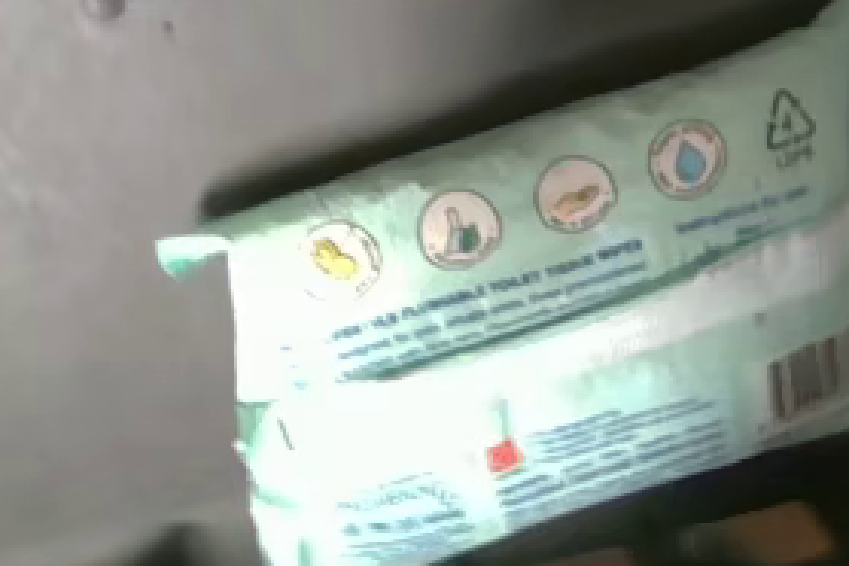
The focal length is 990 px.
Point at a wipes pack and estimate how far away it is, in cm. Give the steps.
Position in the image: (564, 339)
Opposite edges: (516, 122), (639, 491)
Size in pixels = sqrt((639 - 516)^2 + (491 - 122)^2) = 389 px
Real size: about 6.7 cm
Depth = focal length * real size / size in pixels = 990 * 6.7 / 389 = 17.1 cm
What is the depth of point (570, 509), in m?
0.171
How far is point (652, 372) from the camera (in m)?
0.163
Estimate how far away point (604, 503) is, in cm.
18.2
